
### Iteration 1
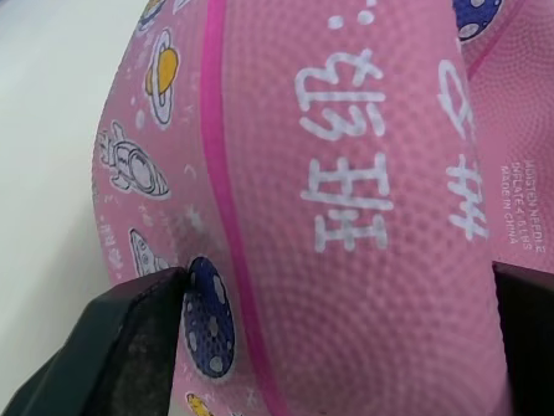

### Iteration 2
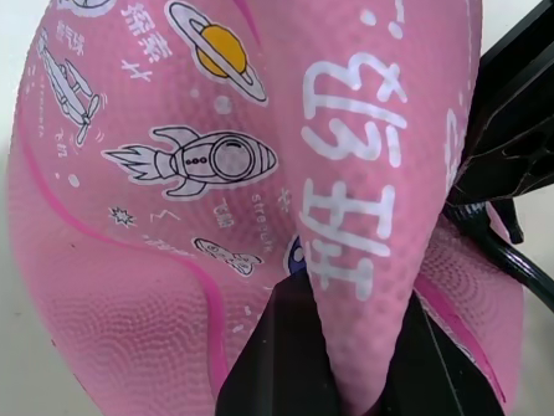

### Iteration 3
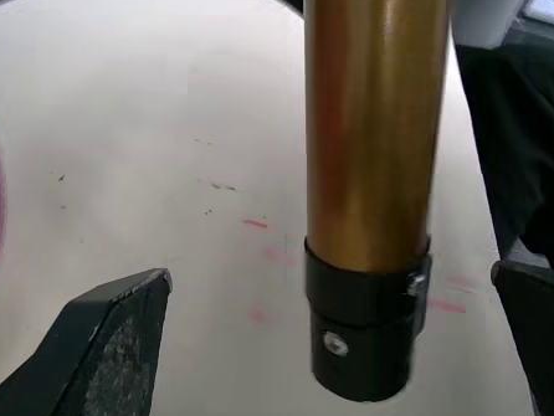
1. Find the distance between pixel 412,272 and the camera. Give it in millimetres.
90
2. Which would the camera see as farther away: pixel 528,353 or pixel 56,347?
pixel 528,353
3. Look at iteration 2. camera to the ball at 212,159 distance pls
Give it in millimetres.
96
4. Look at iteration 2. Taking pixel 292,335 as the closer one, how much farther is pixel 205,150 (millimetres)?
33
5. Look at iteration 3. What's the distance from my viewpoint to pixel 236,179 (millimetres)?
258
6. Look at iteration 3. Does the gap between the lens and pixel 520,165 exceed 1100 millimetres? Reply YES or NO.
NO.
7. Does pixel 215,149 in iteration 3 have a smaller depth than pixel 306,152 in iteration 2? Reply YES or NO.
NO.
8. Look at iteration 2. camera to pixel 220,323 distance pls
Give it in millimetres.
108
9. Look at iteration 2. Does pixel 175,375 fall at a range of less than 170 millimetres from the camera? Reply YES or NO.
YES.
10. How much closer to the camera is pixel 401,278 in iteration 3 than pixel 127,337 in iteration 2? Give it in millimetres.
25
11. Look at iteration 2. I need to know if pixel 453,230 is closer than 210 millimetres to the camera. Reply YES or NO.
YES.
